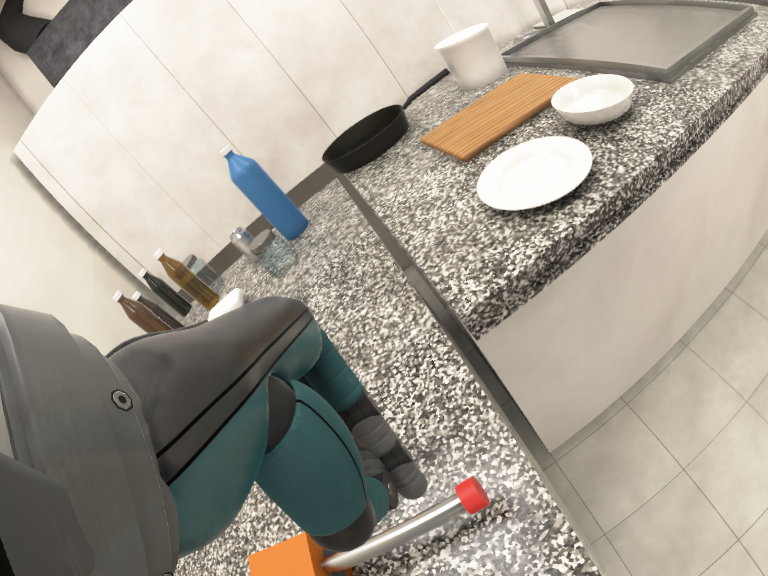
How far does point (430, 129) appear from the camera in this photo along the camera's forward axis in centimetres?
93.1

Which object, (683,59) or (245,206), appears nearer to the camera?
(683,59)

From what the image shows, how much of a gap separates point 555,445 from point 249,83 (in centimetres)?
152.4

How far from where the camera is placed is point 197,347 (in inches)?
2.73

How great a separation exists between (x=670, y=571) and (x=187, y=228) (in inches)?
75.87

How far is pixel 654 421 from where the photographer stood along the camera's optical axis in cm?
88.2

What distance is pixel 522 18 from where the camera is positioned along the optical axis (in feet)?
3.780

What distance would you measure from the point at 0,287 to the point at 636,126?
1550 mm

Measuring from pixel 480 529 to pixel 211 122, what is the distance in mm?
1313

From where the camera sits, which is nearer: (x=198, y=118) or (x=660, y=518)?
(x=660, y=518)

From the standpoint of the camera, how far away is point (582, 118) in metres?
0.519

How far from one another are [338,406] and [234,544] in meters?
0.520

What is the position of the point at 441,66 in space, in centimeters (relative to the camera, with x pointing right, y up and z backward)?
(21.5, 82.7, -119.9)

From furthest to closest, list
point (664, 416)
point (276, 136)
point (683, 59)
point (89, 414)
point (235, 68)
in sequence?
1. point (276, 136)
2. point (235, 68)
3. point (664, 416)
4. point (683, 59)
5. point (89, 414)

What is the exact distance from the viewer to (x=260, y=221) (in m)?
1.727

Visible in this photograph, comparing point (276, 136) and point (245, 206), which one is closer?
point (276, 136)

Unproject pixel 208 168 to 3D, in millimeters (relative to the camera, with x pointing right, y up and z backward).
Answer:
(-620, 422, -1160)

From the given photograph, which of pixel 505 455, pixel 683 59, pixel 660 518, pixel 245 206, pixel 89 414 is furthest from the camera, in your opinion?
pixel 245 206

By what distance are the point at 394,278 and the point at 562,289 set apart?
0.307 metres

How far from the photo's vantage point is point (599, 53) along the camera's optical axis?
2.294 ft

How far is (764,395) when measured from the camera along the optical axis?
66.6 centimetres

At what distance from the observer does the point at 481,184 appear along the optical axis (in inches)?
23.14

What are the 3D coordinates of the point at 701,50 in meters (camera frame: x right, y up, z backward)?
(0.694, 0.519, -0.471)
